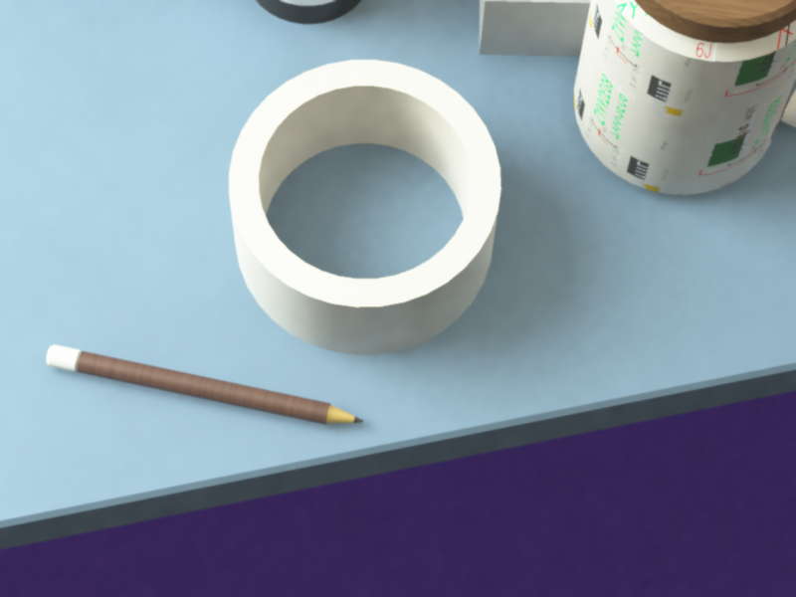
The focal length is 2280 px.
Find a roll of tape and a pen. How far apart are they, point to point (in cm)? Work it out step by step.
Roll of tape: pixel (376, 118), depth ≈ 84.8 cm
Pen: pixel (197, 386), depth ≈ 82.2 cm
Difference in the image plane ≈ 11.8 cm
Depth difference = 84.8 - 82.2 = 2.6 cm
Straight-line distance = √(difference in the image plane² + depth difference²) = √(11.8² + 2.6²) = 12.1 cm
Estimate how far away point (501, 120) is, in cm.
87.3
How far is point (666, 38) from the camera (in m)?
0.757
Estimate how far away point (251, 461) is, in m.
0.820
